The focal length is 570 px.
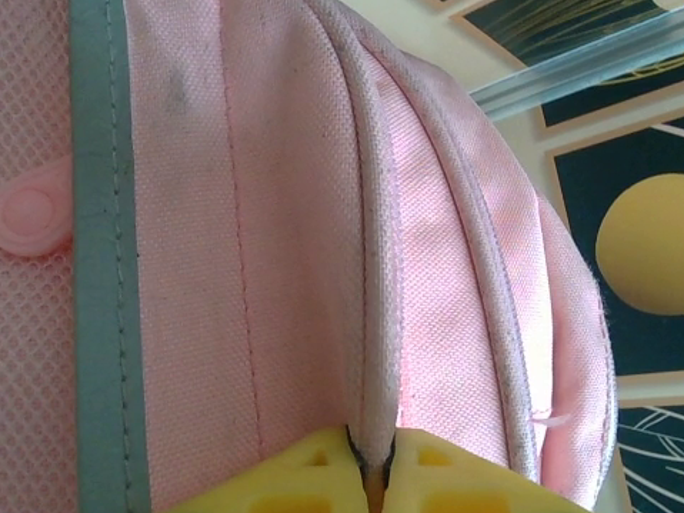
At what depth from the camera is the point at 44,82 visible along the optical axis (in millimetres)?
105

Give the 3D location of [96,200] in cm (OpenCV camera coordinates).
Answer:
(-4.3, -1.0, 10.0)

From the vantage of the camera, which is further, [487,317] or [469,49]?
[469,49]

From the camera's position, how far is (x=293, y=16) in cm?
11.5

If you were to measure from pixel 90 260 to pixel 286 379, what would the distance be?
40 millimetres

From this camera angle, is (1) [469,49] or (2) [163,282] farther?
(1) [469,49]

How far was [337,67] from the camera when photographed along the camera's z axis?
109mm

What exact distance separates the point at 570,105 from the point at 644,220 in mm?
186

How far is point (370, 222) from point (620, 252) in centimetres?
72.4

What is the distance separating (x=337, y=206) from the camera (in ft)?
0.337

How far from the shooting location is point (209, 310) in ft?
0.345

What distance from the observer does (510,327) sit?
0.115 meters

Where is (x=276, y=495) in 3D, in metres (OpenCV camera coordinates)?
(-0.008, 0.030, 0.072)

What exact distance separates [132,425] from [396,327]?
0.046 metres

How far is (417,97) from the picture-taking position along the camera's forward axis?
0.116m

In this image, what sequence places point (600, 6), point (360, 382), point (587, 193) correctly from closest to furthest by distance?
point (360, 382) → point (600, 6) → point (587, 193)

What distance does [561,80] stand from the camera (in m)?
0.750

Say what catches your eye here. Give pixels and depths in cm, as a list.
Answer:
- student bag [263,195]: 11.2 cm
